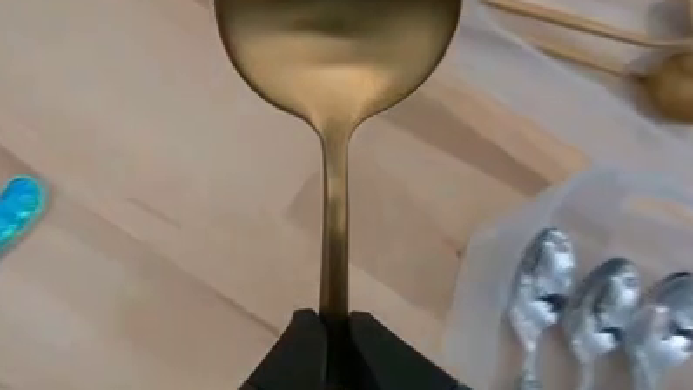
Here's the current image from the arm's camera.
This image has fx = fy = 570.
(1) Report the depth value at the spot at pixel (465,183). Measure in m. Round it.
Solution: 0.29 m.
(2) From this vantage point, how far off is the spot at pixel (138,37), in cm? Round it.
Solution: Somewhere near 26 cm.
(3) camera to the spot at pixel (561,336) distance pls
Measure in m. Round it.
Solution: The depth is 0.29 m.
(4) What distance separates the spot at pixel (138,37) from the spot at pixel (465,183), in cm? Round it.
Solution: Roughly 17 cm.
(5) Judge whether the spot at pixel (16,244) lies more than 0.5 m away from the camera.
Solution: No.
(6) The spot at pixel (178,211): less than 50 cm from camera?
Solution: Yes.
